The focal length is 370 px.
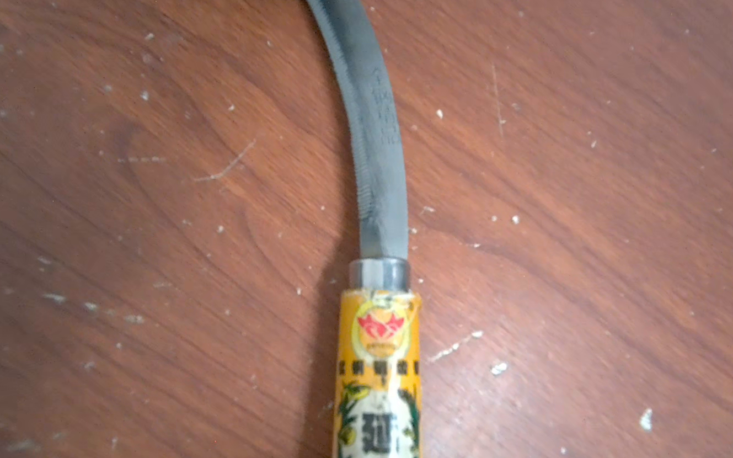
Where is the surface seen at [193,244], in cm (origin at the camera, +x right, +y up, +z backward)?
(-4.7, -0.4, -10.4)

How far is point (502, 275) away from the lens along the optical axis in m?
0.118

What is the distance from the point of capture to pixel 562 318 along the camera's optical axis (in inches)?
4.66

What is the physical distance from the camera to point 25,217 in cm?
9.8

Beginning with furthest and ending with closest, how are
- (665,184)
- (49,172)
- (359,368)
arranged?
(665,184) → (49,172) → (359,368)

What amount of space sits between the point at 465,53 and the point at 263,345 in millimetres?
114

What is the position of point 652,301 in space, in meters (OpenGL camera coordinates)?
(0.102, -0.024, -0.127)

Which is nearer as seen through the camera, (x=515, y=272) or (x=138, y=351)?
(x=138, y=351)

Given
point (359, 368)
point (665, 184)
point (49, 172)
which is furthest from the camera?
point (665, 184)

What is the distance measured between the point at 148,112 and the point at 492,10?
121 mm

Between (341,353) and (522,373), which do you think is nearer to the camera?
(341,353)

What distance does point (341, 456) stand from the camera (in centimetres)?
7.8

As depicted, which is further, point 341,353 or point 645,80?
point 645,80

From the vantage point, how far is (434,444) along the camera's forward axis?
100 mm

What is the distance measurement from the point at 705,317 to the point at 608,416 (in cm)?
5.5

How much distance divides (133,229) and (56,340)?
0.101 ft

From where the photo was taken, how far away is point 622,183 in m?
0.137

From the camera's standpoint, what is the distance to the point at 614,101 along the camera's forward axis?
146 mm

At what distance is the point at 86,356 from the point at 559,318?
13.6 centimetres

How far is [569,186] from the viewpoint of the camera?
132 millimetres

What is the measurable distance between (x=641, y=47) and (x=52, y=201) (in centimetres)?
21.0

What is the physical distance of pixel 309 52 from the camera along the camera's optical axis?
0.126 m

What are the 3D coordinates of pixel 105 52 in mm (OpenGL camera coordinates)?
(-73, 45, -114)
